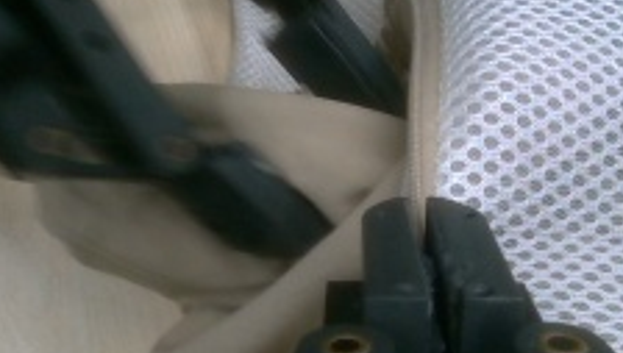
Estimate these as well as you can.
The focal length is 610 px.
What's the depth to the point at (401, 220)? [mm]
91 mm.

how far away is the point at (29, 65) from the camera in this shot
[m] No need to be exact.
0.12 m.

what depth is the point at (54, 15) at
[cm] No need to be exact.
12 cm.

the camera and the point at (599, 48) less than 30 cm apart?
Yes.

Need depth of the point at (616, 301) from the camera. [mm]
113 mm.

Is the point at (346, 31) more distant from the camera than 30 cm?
No.

